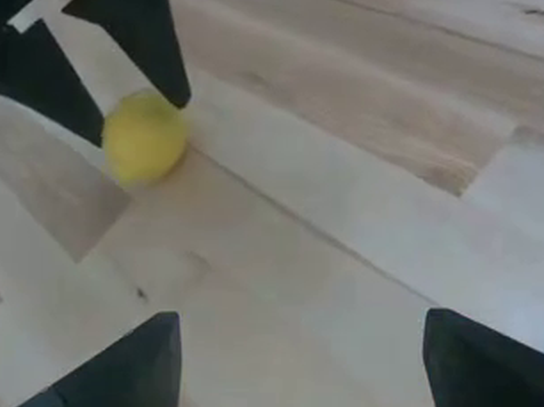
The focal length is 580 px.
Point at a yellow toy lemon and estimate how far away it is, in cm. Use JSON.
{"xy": [146, 125], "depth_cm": 29.1}
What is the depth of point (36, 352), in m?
0.298
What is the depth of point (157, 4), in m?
0.262
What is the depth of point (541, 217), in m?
0.226
